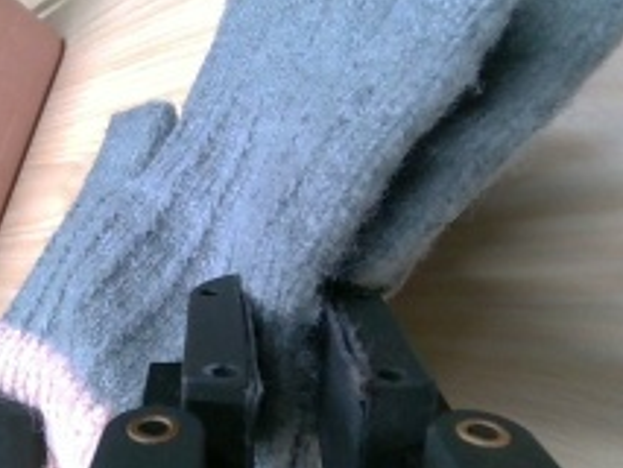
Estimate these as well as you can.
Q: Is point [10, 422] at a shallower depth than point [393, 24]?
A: no
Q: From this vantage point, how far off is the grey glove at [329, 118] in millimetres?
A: 104 mm
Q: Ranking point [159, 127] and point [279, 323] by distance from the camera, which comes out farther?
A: point [159, 127]
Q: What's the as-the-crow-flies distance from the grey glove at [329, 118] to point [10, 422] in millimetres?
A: 89 mm
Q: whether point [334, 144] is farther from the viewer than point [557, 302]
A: no
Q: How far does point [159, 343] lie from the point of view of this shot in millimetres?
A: 121 mm
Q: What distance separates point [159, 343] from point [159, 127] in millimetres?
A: 74 mm
